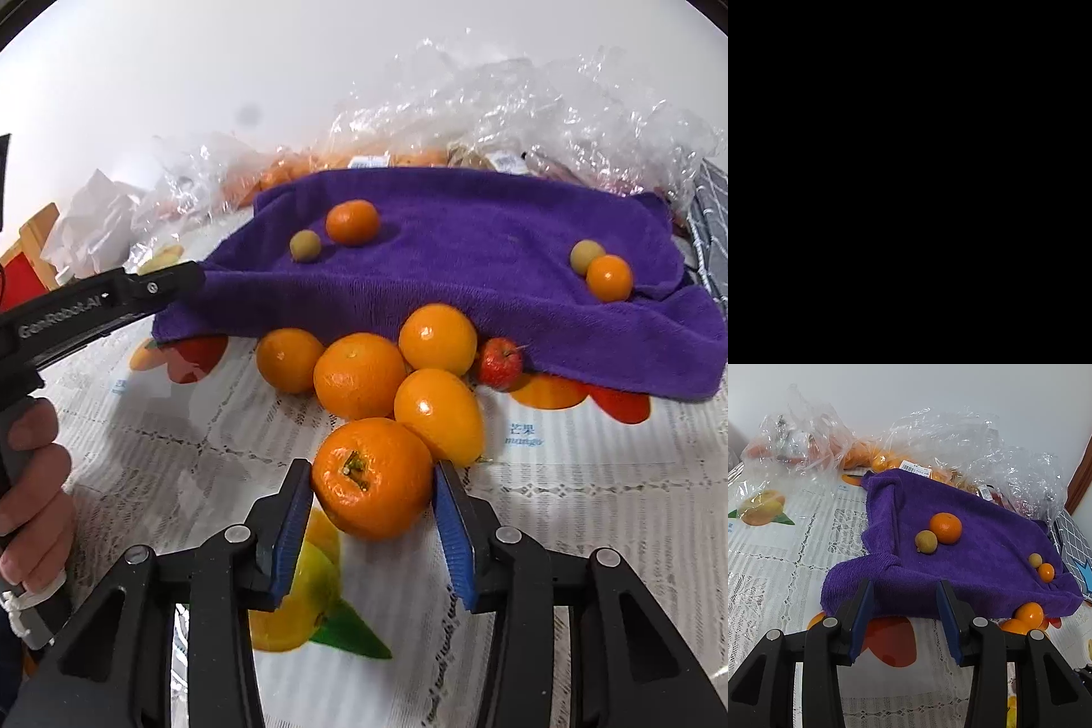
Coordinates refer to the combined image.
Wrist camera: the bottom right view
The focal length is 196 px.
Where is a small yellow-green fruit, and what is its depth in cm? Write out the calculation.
Location: (926, 541)
Edges: (926, 530), (926, 554)
Span in the image = 554 - 530 = 24 px
Real span ≈ 2.6 cm
Distance from the camera = focal length × real span / span in the image = 196 × 2.6 / 24 = 21.2 cm
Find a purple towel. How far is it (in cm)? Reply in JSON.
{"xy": [972, 537], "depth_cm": 27.8}
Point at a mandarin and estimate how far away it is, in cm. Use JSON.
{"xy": [945, 527], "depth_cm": 22.9}
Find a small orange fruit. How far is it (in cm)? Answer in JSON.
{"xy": [1045, 572], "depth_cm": 24.3}
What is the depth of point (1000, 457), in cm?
38.8
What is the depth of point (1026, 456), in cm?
33.6
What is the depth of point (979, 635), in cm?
7.0
